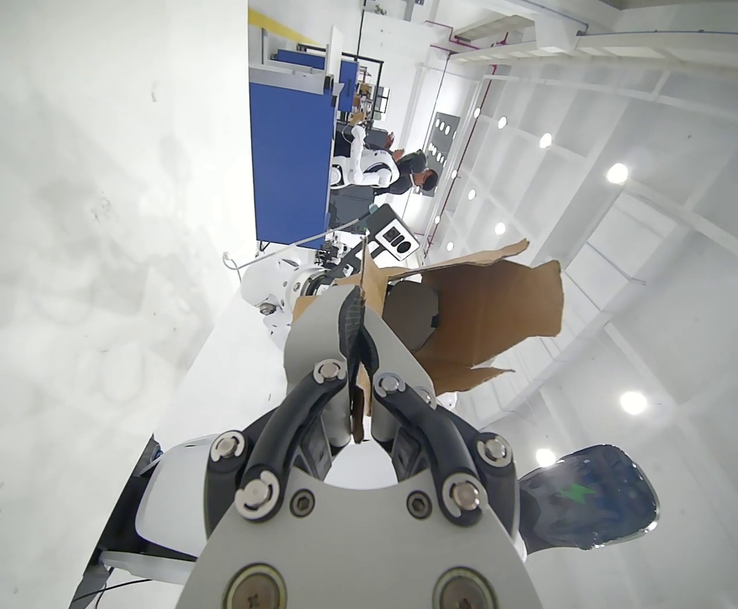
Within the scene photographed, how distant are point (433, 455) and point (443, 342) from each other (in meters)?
0.164

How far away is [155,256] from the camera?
1.049 feet

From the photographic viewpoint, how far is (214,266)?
48.4 centimetres

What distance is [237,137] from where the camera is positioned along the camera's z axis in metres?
0.484

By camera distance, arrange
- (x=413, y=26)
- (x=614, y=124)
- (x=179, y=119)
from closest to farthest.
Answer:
(x=179, y=119)
(x=614, y=124)
(x=413, y=26)

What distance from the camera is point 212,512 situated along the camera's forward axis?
0.062 metres

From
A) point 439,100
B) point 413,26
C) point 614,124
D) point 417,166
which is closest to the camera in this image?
point 417,166

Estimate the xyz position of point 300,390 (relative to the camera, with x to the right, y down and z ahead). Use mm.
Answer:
(-18, 24, 84)

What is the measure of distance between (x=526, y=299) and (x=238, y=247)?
21.88 inches

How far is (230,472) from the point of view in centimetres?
6.8

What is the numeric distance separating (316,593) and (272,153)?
48.48 inches

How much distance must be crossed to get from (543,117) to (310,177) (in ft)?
20.807

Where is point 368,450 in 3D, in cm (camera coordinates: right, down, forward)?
(1.8, 26.1, 51.8)

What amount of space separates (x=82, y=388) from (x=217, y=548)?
294 millimetres

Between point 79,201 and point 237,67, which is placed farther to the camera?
point 237,67

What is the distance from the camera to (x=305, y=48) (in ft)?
9.821

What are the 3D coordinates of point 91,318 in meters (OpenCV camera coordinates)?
(-0.246, 0.006, 0.240)

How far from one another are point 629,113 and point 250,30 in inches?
204.72

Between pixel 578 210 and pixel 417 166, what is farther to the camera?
pixel 578 210

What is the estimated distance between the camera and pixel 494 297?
20.5cm

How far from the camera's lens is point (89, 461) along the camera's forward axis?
0.820ft

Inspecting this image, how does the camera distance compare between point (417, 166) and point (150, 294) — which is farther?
point (417, 166)

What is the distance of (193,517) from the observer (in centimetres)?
40.7
